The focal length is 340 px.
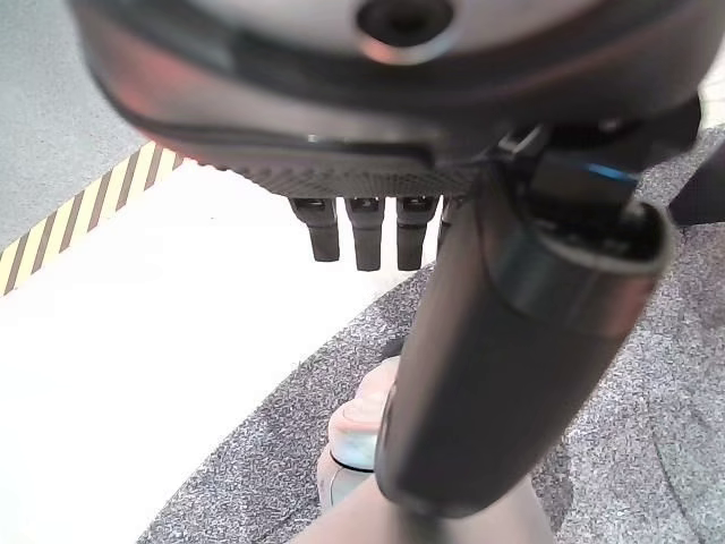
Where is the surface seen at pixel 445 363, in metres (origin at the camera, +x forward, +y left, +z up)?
(0.067, -0.013, -0.015)

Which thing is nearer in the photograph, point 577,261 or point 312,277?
point 577,261

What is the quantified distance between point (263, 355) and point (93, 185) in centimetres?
43.8

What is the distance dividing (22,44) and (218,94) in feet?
3.42

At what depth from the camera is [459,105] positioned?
0.182ft

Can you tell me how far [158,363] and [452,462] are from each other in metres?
0.56

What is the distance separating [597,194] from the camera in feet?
0.20

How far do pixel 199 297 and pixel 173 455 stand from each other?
0.23m

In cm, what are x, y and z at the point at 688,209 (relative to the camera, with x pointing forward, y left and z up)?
(47.7, -43.0, 10.6)

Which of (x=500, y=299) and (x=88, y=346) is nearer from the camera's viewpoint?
(x=500, y=299)

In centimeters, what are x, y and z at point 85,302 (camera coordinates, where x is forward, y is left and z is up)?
(54.3, 46.9, -2.7)

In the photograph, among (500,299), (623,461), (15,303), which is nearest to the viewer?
(500,299)

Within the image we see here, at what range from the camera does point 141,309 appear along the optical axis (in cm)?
53.4

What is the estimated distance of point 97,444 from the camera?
19.67 inches

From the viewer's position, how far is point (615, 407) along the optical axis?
46.2 cm

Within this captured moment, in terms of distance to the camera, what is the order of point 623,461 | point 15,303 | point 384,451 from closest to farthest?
point 384,451
point 623,461
point 15,303

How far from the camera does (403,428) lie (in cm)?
9.3

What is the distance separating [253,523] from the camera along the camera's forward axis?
0.47 meters

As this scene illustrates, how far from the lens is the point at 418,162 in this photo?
0.212 feet

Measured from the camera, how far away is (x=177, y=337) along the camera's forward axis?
52.3 cm

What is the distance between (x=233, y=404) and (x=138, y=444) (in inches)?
5.90

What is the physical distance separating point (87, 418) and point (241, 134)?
0.65 metres

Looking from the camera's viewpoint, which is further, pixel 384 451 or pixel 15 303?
pixel 15 303
